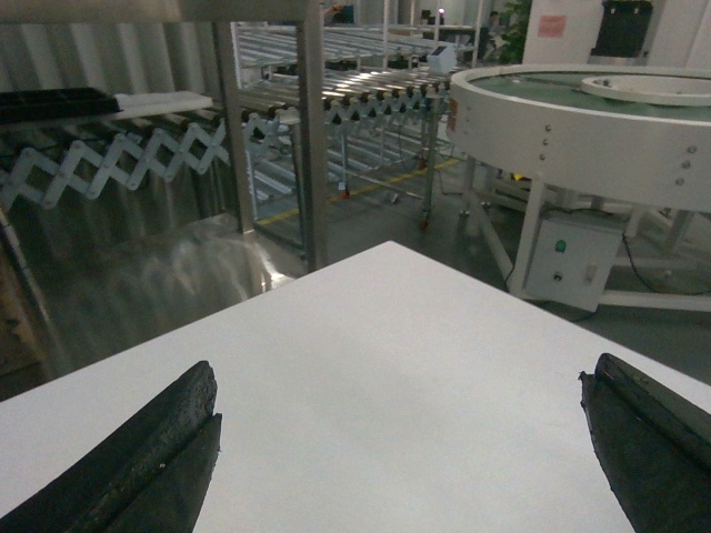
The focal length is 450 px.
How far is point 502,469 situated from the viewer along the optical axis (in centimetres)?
38.0

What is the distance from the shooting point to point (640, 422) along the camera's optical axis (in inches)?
3.24

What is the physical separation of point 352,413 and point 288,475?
8.8cm

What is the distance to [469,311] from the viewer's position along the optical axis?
1.933 ft

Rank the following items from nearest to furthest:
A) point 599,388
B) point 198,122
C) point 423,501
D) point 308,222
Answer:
point 599,388
point 423,501
point 308,222
point 198,122

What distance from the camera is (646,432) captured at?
0.08 m

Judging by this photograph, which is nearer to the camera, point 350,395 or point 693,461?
point 693,461

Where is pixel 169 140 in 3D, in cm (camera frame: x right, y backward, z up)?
(-66.7, -151.1, 46.6)

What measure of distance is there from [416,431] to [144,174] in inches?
57.24

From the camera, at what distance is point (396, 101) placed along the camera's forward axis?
221.4cm

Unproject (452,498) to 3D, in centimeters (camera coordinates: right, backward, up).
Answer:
(6.9, -36.0, -17.8)

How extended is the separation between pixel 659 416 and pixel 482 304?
528mm

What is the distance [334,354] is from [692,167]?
1280 millimetres

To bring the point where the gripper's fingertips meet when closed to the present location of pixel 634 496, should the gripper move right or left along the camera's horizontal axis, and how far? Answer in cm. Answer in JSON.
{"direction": "right", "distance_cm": 4.3}

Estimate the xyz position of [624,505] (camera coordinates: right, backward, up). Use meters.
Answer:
(0.053, -0.091, -0.047)

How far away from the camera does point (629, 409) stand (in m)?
0.09

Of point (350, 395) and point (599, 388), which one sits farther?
point (350, 395)

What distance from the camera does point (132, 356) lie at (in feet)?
1.66

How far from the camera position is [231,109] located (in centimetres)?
133.3

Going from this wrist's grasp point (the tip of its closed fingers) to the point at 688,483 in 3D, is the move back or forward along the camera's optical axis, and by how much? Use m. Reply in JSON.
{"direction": "back", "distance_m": 0.028}

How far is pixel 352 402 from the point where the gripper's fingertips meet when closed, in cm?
36.9

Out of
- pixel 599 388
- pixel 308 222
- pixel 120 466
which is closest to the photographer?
pixel 120 466

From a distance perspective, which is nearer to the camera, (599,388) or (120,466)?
(120,466)

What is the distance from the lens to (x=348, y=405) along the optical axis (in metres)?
0.45

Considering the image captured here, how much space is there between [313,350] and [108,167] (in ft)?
4.05

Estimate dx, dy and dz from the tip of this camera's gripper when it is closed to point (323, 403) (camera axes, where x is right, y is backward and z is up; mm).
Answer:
(-52, -352, -105)

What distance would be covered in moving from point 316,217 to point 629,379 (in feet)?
3.48
